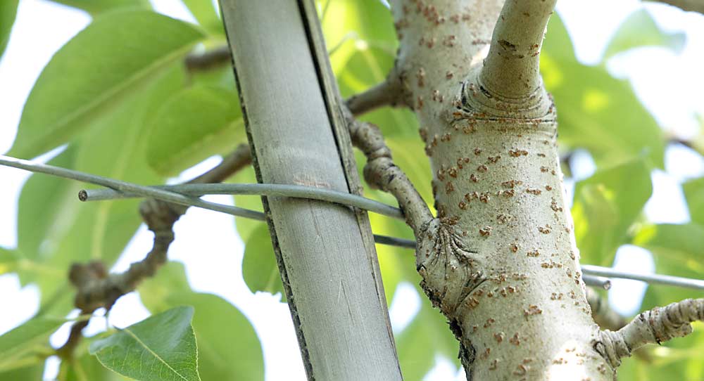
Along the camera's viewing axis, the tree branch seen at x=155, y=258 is 43 centimeters out.
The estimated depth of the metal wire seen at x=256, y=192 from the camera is 33 centimeters.
